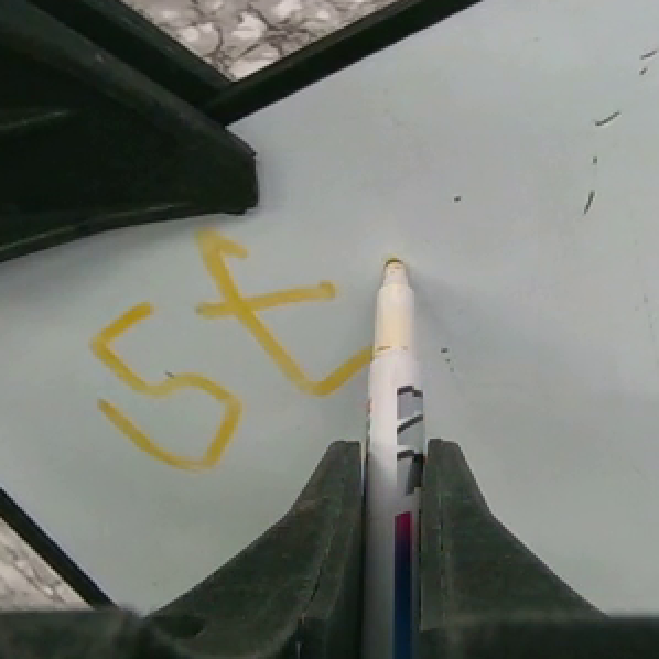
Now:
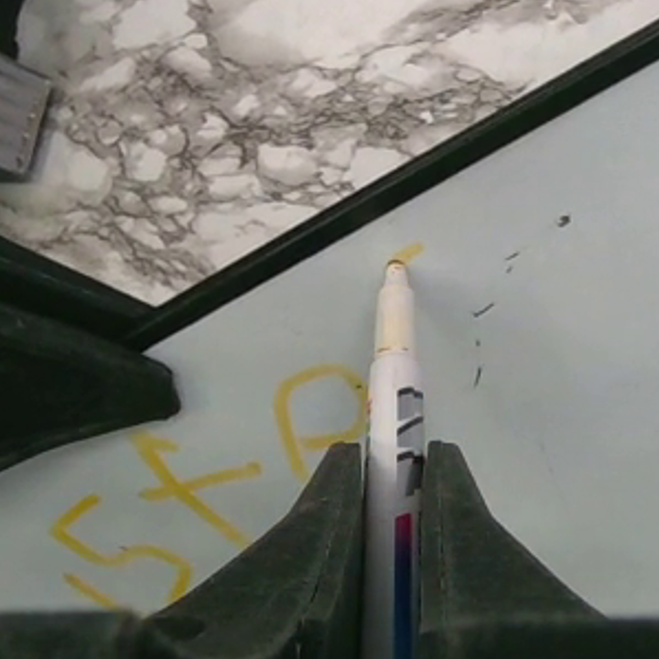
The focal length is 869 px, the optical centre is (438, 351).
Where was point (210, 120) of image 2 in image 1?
[247, 20]
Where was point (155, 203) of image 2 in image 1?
hidden
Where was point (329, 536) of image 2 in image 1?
on the gripper
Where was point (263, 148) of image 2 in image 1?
hidden
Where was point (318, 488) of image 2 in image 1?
on the gripper
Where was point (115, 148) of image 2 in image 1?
hidden
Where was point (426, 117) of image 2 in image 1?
hidden
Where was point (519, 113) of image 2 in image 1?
out of view
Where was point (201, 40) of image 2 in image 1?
out of view
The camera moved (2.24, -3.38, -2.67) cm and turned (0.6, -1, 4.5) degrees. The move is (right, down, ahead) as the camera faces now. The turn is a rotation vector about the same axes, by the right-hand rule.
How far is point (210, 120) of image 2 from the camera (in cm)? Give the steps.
Same point in image 1: (247, 20)
Lens distortion: small
Corrected for the turn = (247, 20) rotated by (-0.6, 1, -4.5) degrees = (239, 47)
Disparity in y = 47 - 120 = -73 px
Pixels from centre = 47 - 351 = -304 px
Depth = (focal length * move down - pixels from centre * move ahead) / disparity = (869 * (-3.38) - (-304) * (-2.67)) / (-73) = (-2937.22 - 811.68) / (-73) = -3748.9 / (-73) = 51.4 cm
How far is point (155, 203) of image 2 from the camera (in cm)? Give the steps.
Same point in image 1: hidden, so can't triangulate
Estimated depth ≈ 50.3 cm
